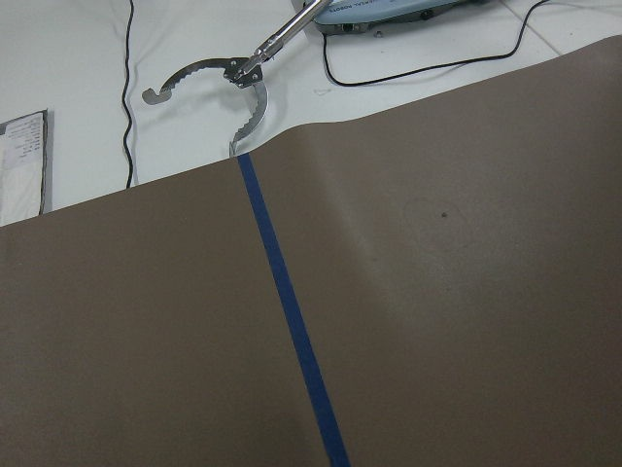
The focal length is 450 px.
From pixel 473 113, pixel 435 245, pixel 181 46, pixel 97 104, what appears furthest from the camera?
pixel 181 46

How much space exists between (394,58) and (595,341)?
1.449 ft

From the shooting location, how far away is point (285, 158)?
1.180 ft

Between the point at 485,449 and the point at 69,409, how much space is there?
23.6 centimetres

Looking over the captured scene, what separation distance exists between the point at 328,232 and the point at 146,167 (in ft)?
0.980

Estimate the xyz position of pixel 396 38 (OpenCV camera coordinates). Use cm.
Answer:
(11.4, -26.6, 60.8)

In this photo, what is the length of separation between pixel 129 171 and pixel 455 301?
39.9 cm

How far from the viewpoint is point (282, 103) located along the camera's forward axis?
0.560 m

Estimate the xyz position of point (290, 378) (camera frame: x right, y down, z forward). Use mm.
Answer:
(-12, 83, 264)

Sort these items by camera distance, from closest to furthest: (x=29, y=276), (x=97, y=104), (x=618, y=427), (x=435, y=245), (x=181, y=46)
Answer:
(x=618, y=427), (x=435, y=245), (x=29, y=276), (x=97, y=104), (x=181, y=46)

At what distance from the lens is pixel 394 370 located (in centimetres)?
25.9

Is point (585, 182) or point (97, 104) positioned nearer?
point (585, 182)

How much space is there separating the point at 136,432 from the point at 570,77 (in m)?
0.418

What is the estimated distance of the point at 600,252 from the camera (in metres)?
0.286

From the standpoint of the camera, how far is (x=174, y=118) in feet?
1.857

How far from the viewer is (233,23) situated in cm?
67.2

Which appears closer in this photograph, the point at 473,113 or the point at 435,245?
the point at 435,245

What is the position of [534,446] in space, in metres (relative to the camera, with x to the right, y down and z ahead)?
(0.114, 0.107, 0.230)

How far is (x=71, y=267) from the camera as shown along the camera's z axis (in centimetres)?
32.6

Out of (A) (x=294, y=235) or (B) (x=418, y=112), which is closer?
(A) (x=294, y=235)

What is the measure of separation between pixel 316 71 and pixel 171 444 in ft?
1.573

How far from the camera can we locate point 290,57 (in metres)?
0.611

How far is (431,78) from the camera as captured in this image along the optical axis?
0.558 meters
